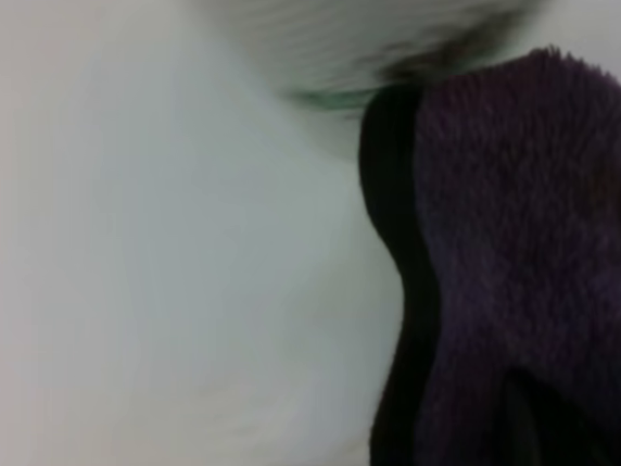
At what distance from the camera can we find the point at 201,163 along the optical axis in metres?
0.183

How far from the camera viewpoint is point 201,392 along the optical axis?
17.1 cm

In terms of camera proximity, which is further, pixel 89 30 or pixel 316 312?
pixel 89 30

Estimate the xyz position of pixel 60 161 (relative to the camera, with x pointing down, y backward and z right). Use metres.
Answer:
(-0.021, -0.190, -0.072)

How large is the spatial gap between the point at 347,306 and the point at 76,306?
2.93 inches

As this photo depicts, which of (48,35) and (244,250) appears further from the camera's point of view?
(48,35)

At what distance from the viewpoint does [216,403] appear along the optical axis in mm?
170

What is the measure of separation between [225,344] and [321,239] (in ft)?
0.123

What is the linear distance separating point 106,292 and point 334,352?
0.212ft

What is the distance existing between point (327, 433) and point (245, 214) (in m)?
0.061

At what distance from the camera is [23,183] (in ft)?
0.624

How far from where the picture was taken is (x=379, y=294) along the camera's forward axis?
6.65 inches

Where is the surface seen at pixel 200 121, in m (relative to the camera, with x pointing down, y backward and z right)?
(-0.031, -0.185, -0.031)

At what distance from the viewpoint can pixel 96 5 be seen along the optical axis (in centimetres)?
19.8

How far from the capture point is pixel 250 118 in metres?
0.183

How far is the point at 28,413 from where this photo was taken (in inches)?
6.97

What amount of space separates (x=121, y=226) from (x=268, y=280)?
4.5 centimetres

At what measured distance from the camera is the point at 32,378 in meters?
0.179

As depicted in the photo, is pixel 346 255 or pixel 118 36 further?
pixel 118 36

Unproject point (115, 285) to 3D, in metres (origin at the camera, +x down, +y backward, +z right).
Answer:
(0.014, -0.180, -0.053)

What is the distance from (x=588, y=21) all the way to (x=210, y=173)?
10.7 centimetres
